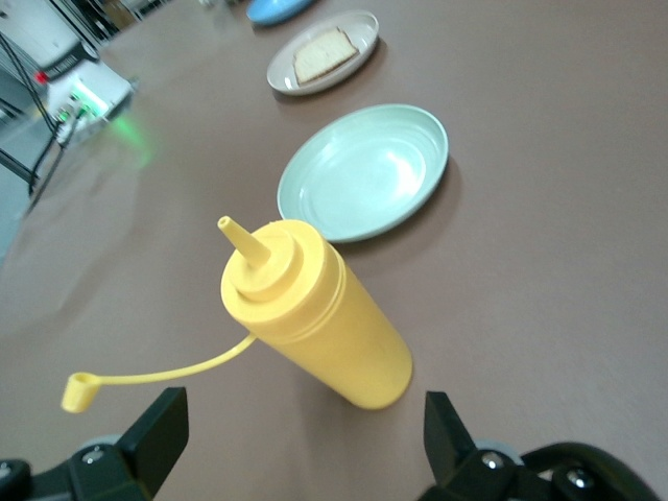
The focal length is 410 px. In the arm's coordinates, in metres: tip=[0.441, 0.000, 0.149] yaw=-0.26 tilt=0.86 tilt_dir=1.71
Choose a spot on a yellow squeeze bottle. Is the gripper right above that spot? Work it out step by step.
Yellow squeeze bottle: at (318, 318)
Spot straight below the gripper: (414, 463)
Offset right in the image ≈ -0.001 m
Offset up in the image ≈ 0.042 m
Image right, in the arm's axes = (cos(yaw), sin(yaw)) = (cos(-0.26), sin(-0.26)) = (0.966, -0.257)
Image up, in the arm's axes = (-sin(yaw), cos(yaw)) = (0.257, 0.966)
Move = offset right × image right + offset up × image up = -0.001 × (0.966, -0.257) + 0.042 × (0.257, 0.966) = (0.010, 0.041) m
Goal = tip + move = (0.441, 0.000) + (0.010, 0.041) = (0.451, 0.041) m
Length of the move = √(0.010² + 0.041²) = 0.042 m
Lined up (within 0.02 m)? 0.042 ≥ 0.02, so no
